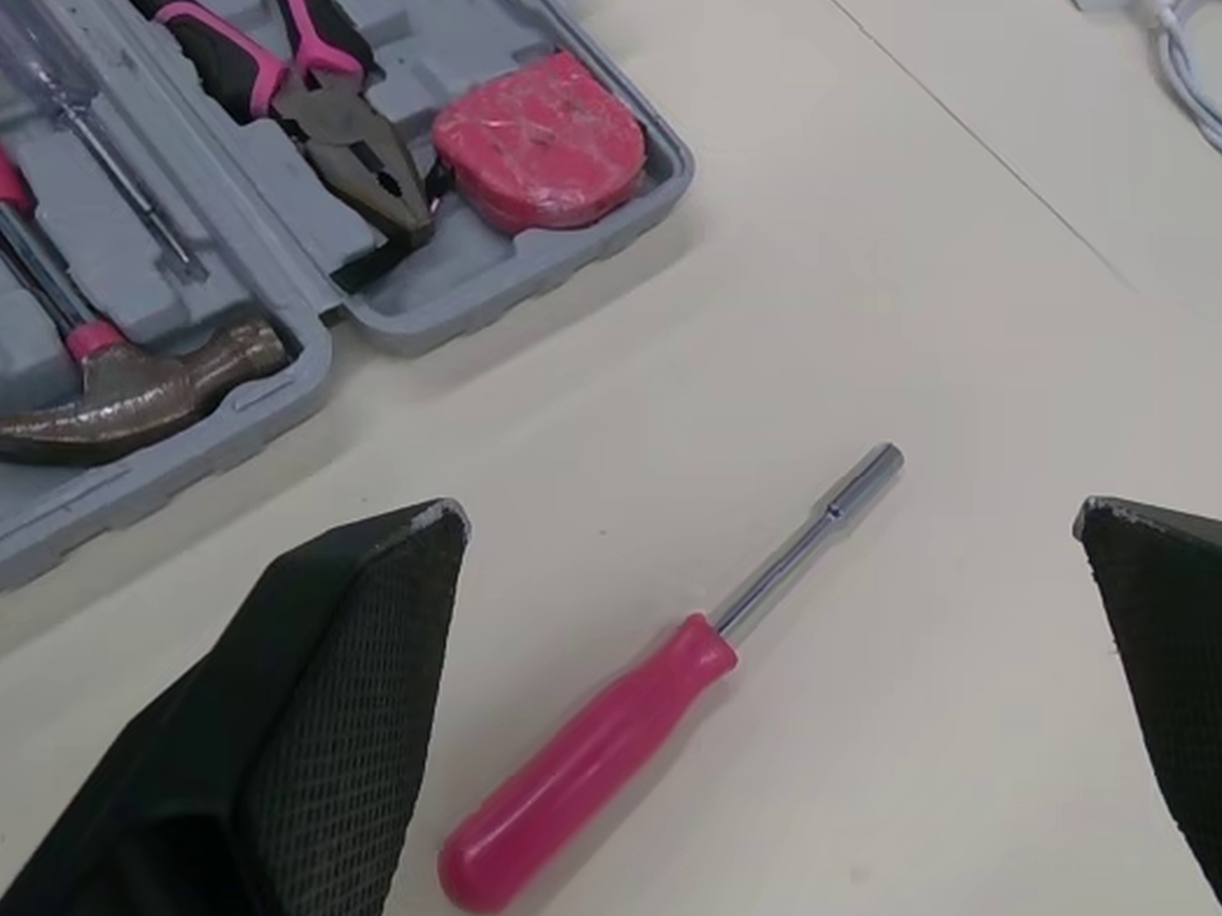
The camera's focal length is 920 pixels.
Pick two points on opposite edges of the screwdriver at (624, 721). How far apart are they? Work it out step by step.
Actual size: about 17.2 cm
Edges: (450, 899), (894, 447)
Size in the image = sqrt((894 - 450)^2 + (899 - 447)^2) = 634 px
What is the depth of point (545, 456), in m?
0.256
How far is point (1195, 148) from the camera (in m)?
0.403
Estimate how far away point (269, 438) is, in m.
0.230
